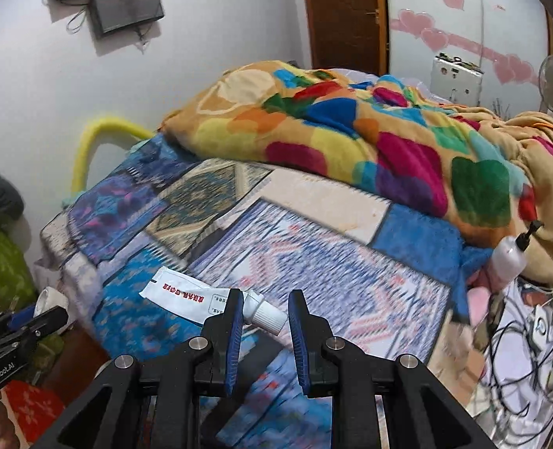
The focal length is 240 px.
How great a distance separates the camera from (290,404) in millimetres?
192

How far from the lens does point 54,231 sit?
1.273 feet

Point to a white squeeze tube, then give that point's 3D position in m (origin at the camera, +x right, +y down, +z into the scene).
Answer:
(191, 294), at (-0.052, 0.043, 0.137)

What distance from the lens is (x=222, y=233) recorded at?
1.171ft

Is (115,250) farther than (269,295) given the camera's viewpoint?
Yes

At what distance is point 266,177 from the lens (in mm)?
440

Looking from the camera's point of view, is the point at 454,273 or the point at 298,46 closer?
the point at 454,273

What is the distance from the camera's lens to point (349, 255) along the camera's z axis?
306 mm

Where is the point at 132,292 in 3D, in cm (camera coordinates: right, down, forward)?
(-21.0, 9.8, 29.9)

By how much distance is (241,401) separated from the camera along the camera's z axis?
214 millimetres

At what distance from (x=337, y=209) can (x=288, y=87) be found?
0.52 meters

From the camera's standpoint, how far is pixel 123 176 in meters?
0.50

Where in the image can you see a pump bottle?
(509, 257)

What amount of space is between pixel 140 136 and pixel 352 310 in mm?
1269

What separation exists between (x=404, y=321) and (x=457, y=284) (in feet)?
0.37

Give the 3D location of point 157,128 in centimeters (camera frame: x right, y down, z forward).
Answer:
(-68.8, -57.5, 122.2)

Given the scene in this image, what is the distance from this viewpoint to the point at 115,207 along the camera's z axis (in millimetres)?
392

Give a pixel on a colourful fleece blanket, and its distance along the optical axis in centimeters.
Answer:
[368, 135], 43.7 centimeters

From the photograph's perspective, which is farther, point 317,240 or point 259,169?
point 259,169

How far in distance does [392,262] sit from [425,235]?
8.0 centimetres
